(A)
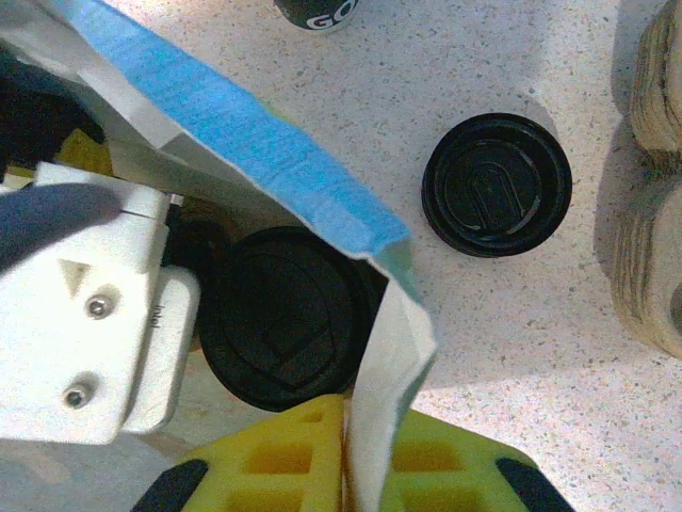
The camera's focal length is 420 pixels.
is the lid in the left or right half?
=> right
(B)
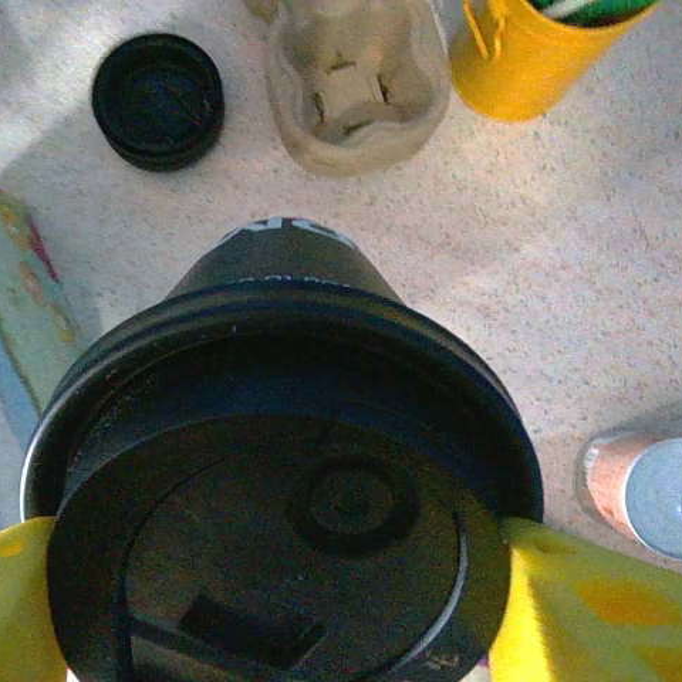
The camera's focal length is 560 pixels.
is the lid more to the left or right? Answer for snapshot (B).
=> left
